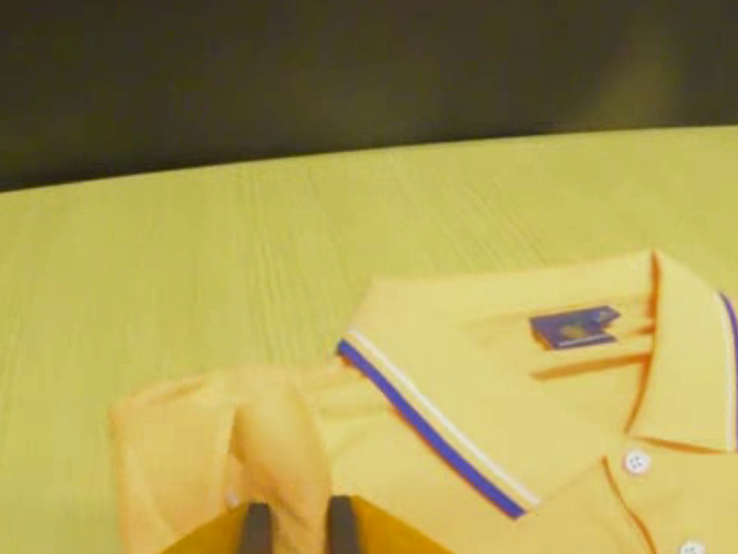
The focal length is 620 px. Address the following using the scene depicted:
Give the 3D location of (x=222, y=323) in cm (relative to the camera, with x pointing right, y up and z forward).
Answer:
(-6.2, -2.3, 25.1)

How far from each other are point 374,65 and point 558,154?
0.452 feet

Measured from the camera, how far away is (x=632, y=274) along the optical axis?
0.260 meters

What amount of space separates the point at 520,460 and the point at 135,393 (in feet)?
0.448

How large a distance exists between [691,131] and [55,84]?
1.524ft

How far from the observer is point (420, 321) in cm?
23.6

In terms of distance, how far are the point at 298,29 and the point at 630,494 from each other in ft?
1.035

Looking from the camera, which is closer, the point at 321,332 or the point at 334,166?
the point at 321,332

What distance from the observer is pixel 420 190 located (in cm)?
34.1

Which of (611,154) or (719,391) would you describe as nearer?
(719,391)

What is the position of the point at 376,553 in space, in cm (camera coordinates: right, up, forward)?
(0.3, -7.0, 12.4)

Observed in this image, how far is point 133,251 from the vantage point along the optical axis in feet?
0.948

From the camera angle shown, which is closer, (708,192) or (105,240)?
(105,240)

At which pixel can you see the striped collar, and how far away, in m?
[543, 380], 0.217 m

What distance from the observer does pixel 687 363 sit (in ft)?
0.709

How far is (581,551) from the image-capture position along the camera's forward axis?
165 mm

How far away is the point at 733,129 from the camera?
437mm

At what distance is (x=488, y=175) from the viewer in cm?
35.8
